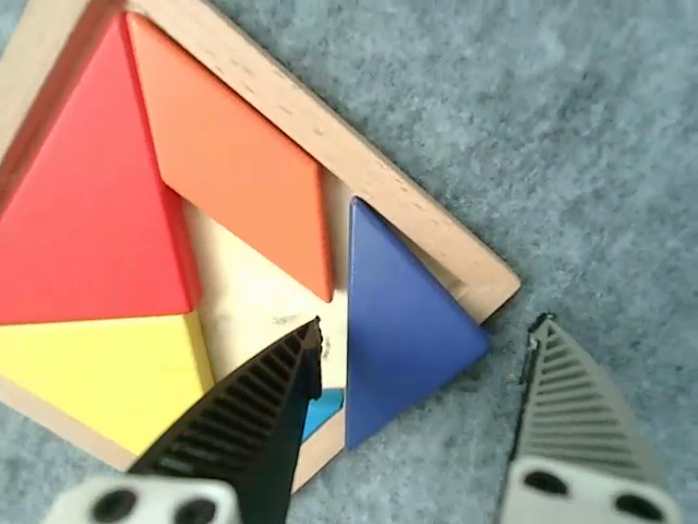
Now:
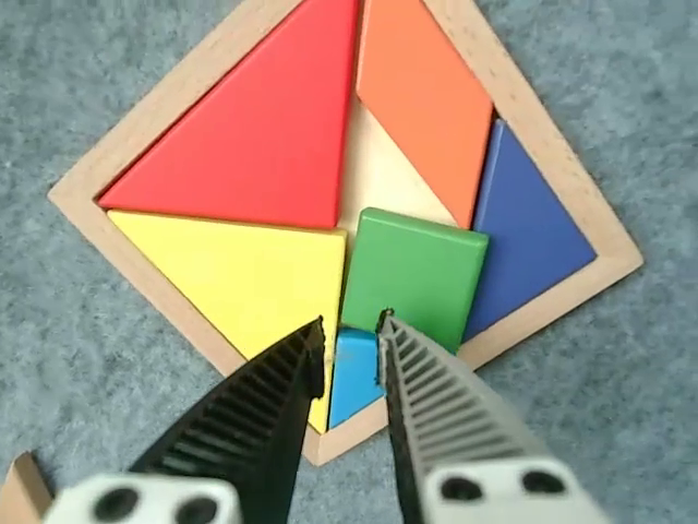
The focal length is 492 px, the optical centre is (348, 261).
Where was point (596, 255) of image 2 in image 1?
[467, 286]
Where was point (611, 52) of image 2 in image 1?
[422, 55]
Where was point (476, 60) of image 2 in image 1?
[264, 101]
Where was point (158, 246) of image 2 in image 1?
[1, 355]
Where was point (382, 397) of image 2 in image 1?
hidden
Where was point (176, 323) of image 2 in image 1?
[47, 426]
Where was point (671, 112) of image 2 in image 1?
[515, 109]
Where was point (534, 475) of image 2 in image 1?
on the gripper
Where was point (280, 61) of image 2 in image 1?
[52, 145]
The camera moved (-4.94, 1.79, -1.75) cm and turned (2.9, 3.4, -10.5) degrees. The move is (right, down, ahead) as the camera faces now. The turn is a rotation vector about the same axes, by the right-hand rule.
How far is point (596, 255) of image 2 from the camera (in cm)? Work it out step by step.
In image 1: (467, 286)
Lens distortion: small
Corrected for the turn = (467, 286) rotated by (-2.9, -3.4, 10.5) degrees = (428, 329)
Disparity in x = 428 − 596 = -168 px
Pixels from centre = 428 − 348 = 80 px
Depth = (focal length × move right − pixels from centre × move ahead) ÷ disparity = (492 × (-4.94) − 80 × (-1.75)) ÷ (-168) = (-2430.48 − (-140)) ÷ (-168) = -2290.48 ÷ (-168) = 13.6 cm
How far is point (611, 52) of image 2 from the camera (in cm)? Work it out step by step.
In image 1: (422, 55)
Lens distortion: small
Corrected for the turn = (422, 55) rotated by (-2.9, -3.4, 10.5) degrees = (424, 99)
Disparity in x = 424 − 611 = -187 px
Pixels from centre = 424 − 348 = 76 px
Depth = (focal length × move right − pixels from centre × move ahead) ÷ disparity = (492 × (-4.94) − 76 × (-1.75)) ÷ (-187) = (-2430.48 − (-133)) ÷ (-187) = -2297.48 ÷ (-187) = 12.3 cm
